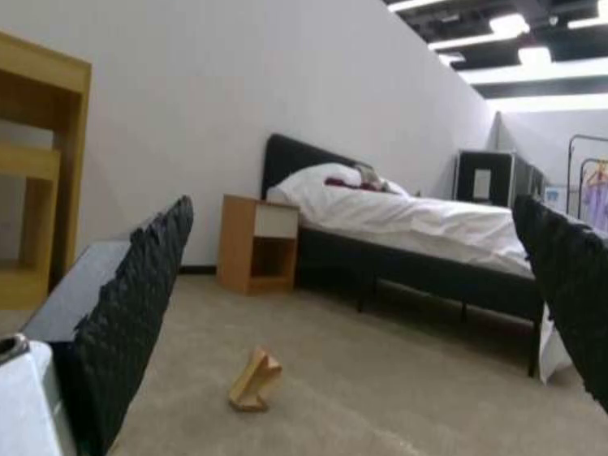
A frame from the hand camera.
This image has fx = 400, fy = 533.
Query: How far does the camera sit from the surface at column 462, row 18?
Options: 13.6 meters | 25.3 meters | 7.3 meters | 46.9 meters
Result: 7.3 meters
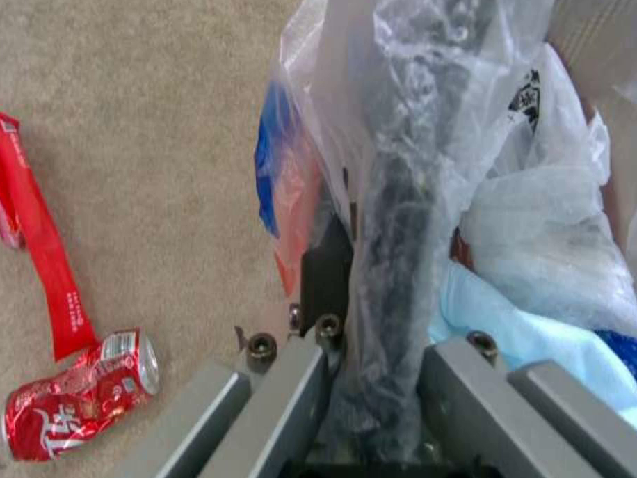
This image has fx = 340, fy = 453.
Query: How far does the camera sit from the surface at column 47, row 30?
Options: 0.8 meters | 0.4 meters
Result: 0.4 meters
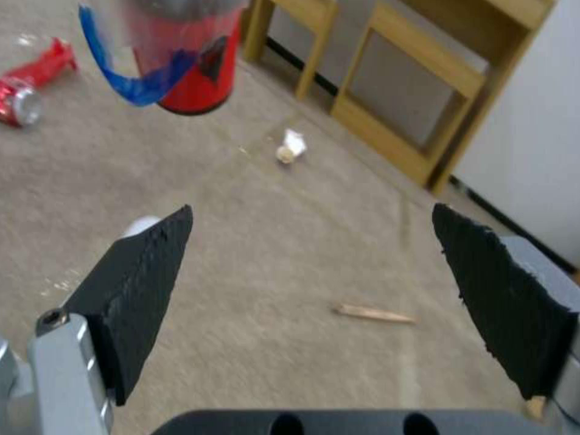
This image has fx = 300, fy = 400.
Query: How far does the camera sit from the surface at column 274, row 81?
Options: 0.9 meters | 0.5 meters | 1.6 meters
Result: 1.6 meters
